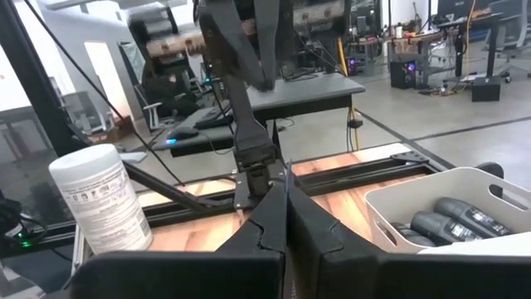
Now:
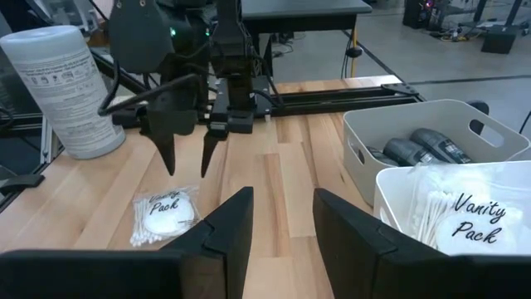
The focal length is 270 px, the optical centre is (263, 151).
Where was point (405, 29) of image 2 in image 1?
[394, 91]
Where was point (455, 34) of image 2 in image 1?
[442, 89]
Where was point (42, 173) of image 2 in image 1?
hidden
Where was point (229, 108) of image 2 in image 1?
[250, 196]
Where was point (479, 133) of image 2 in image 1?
[500, 197]
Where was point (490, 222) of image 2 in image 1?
out of view
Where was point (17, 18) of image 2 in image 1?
[63, 144]
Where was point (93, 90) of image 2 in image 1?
[125, 198]
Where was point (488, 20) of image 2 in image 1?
[469, 74]
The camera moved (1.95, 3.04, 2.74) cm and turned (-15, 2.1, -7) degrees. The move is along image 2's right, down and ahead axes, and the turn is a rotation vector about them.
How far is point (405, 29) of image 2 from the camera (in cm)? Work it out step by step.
Same point in image 1: (394, 91)
Lens distortion: small
Corrected for the turn = (394, 91) rotated by (15, -2.1, 7) degrees = (404, 30)
Disparity in x = 404 - 405 = -1 px, too small to triangulate
Depth ~ 451.1 cm
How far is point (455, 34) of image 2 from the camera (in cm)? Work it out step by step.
Same point in image 1: (442, 89)
Lens distortion: small
Corrected for the turn = (442, 89) rotated by (15, -2.1, 7) degrees = (454, 35)
Disparity in x = 454 - 455 = -1 px, too small to triangulate
Depth ~ 385.1 cm
